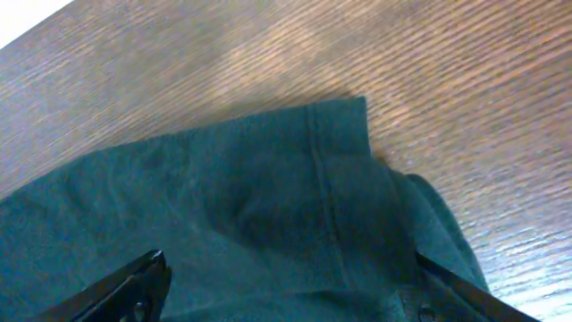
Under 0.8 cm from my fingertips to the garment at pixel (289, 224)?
no
